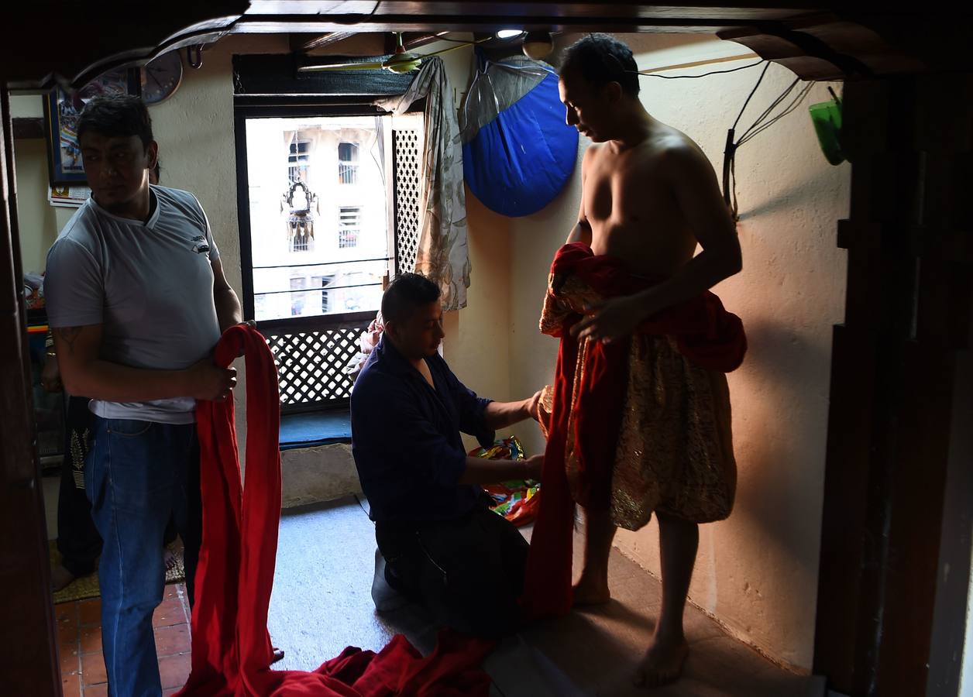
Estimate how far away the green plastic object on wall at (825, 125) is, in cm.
247.5
